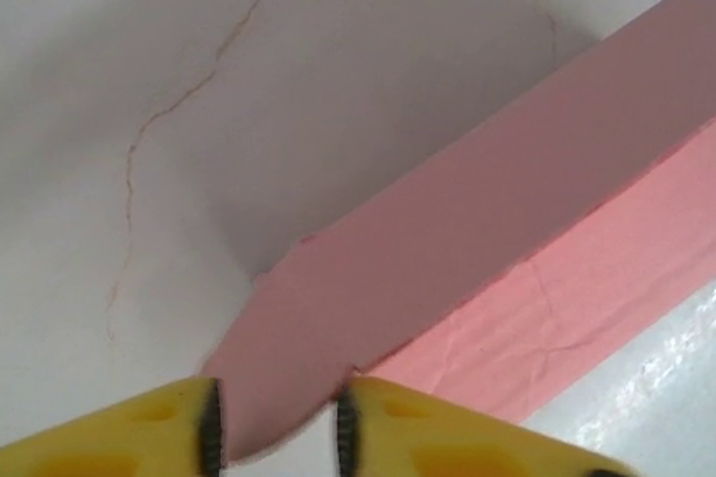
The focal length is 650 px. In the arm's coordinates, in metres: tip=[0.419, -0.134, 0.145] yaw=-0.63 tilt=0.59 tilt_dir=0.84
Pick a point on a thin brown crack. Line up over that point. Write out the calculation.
Thin brown crack: pixel (237, 30)
Spot straight below the gripper: (280, 409)
Offset right in the picture ≈ -0.006 m
Offset up in the picture ≈ 0.101 m
Picture right, in the arm's axes = (cos(yaw), sin(yaw)) = (cos(-0.63), sin(-0.63)) = (0.808, -0.589)
Picture up, in the arm's axes = (-sin(yaw), cos(yaw)) = (0.589, 0.808)
Move = offset right · picture right + offset up · picture up = -0.006 · (0.808, -0.589) + 0.101 · (0.589, 0.808) = (0.055, 0.085) m
New position = tip + move = (0.419, -0.134) + (0.055, 0.085) = (0.474, -0.049) m
Distance to move = √(0.055² + 0.085²) = 0.101 m
Already lined up (within 0.02 m)? 0.101 ≥ 0.02, so no
